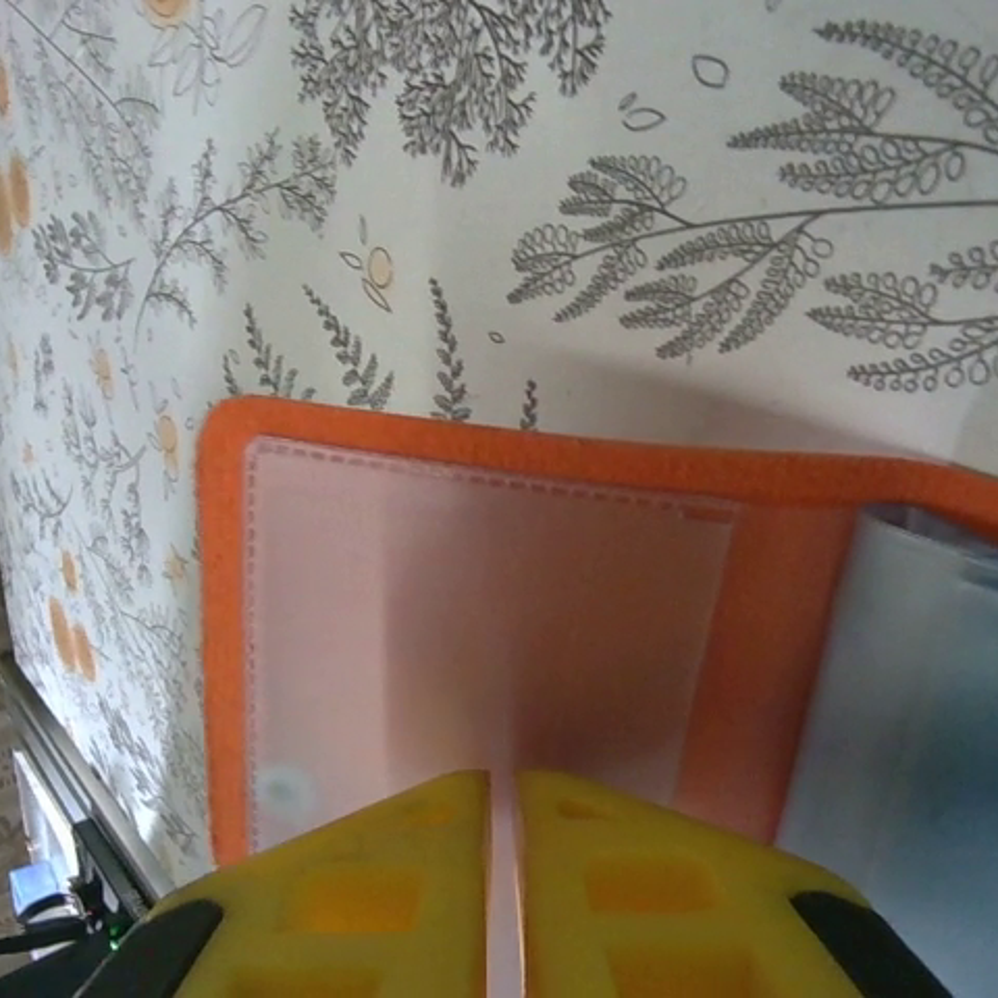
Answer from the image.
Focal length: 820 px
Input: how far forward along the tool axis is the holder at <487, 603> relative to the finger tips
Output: about 1.6 centimetres
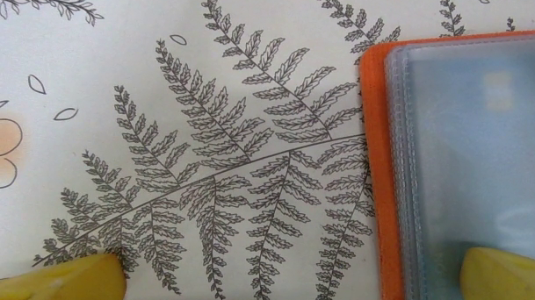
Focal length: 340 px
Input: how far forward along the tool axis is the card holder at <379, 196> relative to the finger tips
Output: about 1.4 centimetres
